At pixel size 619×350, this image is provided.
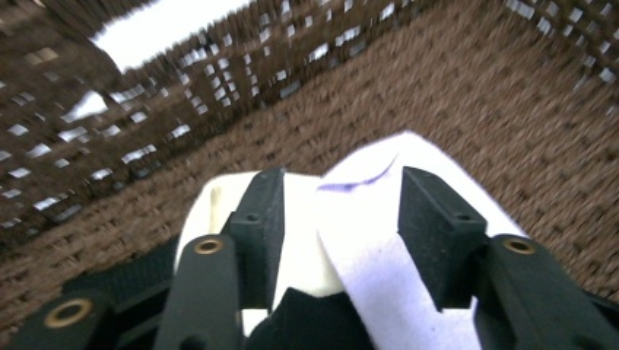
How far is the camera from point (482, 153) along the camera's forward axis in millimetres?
178

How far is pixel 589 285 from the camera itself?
6.02 inches

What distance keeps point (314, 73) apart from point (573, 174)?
0.157 meters

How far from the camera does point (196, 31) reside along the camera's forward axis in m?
0.137

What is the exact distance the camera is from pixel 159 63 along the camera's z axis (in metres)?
0.139

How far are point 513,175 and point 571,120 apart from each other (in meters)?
0.051

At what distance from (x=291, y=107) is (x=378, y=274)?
11.6 cm

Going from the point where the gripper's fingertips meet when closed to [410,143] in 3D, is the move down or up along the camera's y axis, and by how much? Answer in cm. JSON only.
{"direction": "up", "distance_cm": 2.4}

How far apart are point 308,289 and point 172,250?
73 mm

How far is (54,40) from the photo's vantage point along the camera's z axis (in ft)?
0.358

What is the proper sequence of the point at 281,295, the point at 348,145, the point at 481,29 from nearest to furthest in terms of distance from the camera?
1. the point at 281,295
2. the point at 348,145
3. the point at 481,29

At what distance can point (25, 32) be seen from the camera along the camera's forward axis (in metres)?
0.103

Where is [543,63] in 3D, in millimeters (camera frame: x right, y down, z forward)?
(144, -69, 193)

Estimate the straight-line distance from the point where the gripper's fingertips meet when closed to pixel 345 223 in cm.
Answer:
3.3

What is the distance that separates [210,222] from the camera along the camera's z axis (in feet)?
0.480

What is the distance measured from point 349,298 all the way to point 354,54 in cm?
14.8

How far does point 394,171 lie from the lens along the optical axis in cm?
15.5

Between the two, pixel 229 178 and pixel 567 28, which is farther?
pixel 567 28

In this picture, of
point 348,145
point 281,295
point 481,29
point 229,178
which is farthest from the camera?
point 481,29

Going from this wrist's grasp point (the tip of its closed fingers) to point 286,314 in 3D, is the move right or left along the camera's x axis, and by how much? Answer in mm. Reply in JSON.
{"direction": "left", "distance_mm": 19}

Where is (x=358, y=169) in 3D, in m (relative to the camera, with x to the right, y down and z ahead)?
(0.024, -0.003, 0.155)

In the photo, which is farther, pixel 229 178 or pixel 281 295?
pixel 229 178

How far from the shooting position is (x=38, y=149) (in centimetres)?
13.7

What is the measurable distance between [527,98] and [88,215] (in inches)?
10.36

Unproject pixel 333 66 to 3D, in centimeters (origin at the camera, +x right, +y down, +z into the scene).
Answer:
(1.5, -6.9, 20.1)

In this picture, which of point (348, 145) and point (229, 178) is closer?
point (229, 178)

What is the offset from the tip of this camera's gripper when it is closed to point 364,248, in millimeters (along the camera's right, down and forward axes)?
(12, 22, 13)
